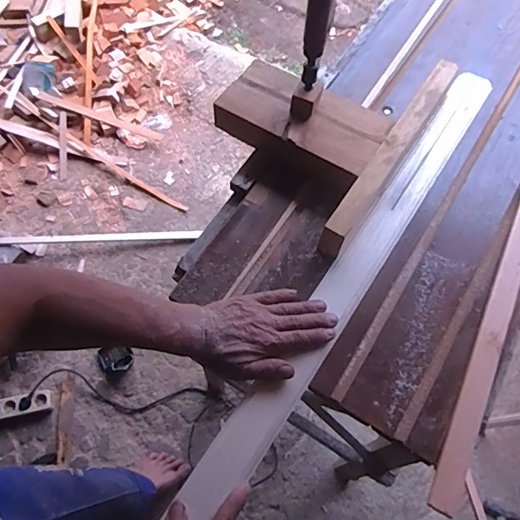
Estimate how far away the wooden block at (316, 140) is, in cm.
68.4
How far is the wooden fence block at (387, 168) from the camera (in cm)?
64.0
